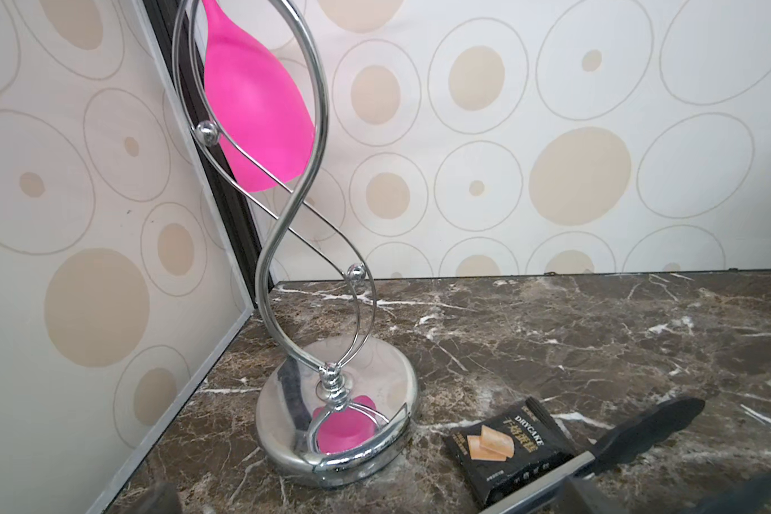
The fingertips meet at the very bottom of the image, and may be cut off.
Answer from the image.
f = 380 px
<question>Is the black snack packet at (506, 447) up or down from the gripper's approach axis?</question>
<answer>Down</answer>
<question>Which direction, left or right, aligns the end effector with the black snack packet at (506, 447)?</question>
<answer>Right</answer>
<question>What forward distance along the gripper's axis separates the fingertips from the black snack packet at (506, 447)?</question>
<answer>~0.127 meters</answer>
